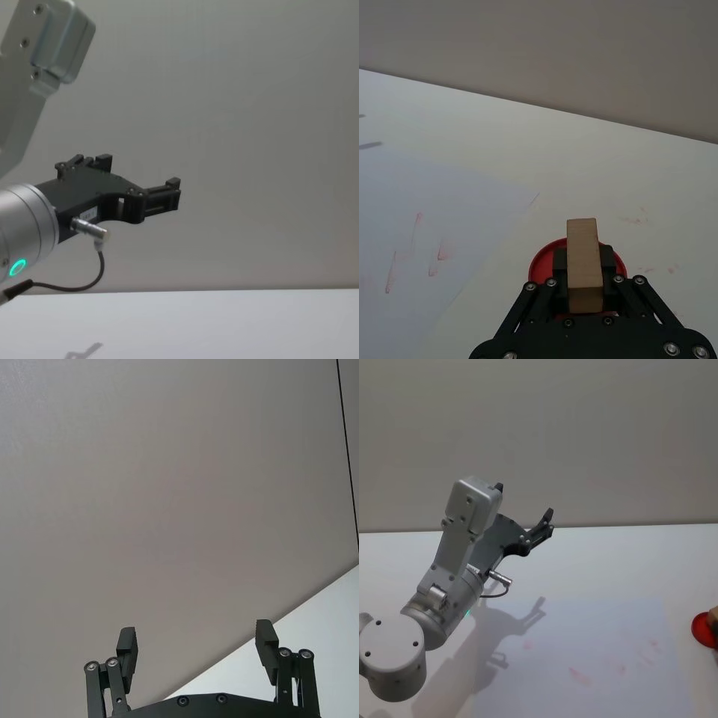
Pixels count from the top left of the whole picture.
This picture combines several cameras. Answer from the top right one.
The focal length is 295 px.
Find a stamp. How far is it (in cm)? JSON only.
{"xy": [583, 258], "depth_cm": 15.3}
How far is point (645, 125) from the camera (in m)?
0.418
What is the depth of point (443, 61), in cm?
46.9
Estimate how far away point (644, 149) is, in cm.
34.2
